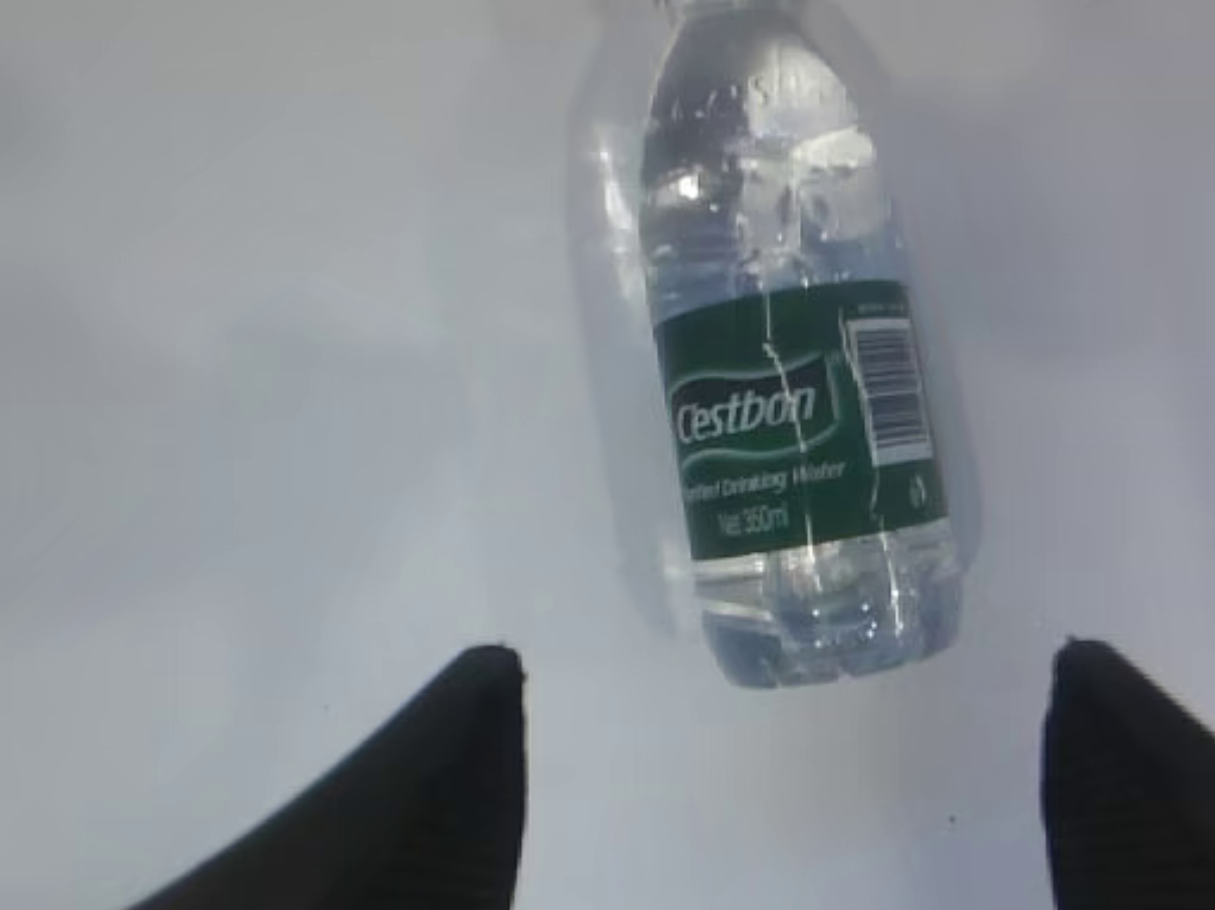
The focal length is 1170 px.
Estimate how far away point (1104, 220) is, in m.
0.308
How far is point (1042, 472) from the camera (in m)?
0.302
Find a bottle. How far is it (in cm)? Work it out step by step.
Position in the image: (823, 551)
Opposite edges: (648, 303), (904, 260)
Span in pixels = √((904 - 648)² + (303 - 260)²) = 260 px
True span ≈ 5.8 cm
Distance from the camera = focal length × true span / span in pixels = 1170 × 5.8 / 260 = 26.1 cm
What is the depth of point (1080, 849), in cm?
10.8
